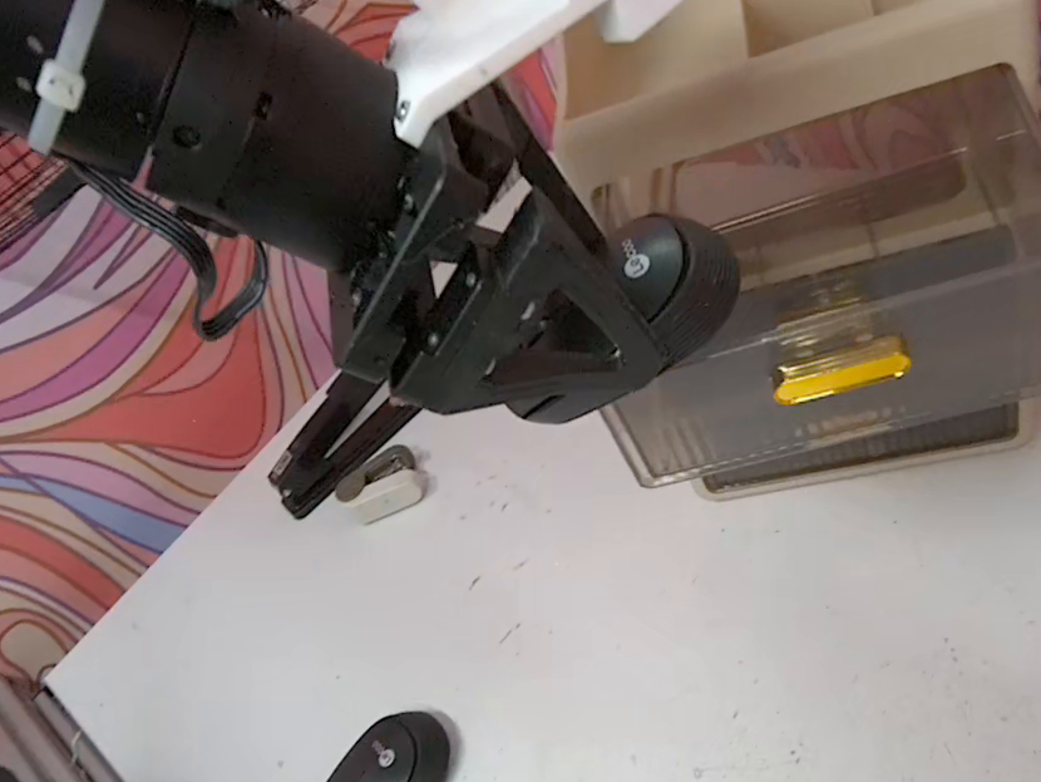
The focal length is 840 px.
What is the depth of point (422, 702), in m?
0.547
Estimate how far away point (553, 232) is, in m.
0.244
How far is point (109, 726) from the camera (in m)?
0.634
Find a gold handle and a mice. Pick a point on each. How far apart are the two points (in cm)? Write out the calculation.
Gold handle: at (878, 359), depth ≈ 32.0 cm
Mice: at (393, 767), depth ≈ 49.1 cm
Difference across the image ≈ 30.5 cm
Depth difference = 49.1 - 32.0 = 17.1 cm
Straight-line distance = sqrt(difference across the image^2 + depth difference^2) = sqrt(30.5^2 + 17.1^2) = 35.0 cm
